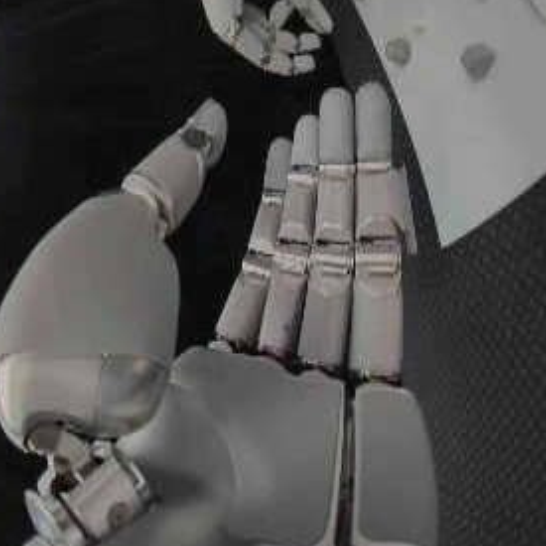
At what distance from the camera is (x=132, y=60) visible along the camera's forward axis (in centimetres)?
68.7

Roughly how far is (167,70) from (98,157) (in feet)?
1.05

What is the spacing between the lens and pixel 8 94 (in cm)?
59.7

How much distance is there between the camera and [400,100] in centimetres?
25.0

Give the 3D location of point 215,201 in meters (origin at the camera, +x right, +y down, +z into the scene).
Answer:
(-0.137, -0.138, 0.631)

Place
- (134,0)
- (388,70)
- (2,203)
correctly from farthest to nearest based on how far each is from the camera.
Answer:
1. (134,0)
2. (2,203)
3. (388,70)

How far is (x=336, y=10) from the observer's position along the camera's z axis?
0.34 meters

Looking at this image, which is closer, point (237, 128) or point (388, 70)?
point (388, 70)

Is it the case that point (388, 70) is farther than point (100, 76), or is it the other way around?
point (100, 76)

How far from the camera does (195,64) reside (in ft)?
2.34

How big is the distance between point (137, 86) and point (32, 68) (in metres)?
0.55

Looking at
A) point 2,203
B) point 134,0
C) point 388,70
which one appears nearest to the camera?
point 388,70

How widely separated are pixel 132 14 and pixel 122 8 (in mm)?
75

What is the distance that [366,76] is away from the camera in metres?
0.31

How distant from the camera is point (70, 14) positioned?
69.3cm

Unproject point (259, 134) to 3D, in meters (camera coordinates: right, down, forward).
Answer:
(-0.030, -0.303, 0.701)

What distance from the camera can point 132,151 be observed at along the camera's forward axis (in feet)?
2.09

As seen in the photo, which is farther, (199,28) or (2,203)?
(199,28)

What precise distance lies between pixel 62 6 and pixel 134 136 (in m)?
0.84

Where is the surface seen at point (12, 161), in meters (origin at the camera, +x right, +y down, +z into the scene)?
(-0.844, -0.253, 0.569)

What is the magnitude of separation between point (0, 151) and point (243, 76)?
891 millimetres

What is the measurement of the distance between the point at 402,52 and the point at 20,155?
1022 mm

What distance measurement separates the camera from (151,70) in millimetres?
689
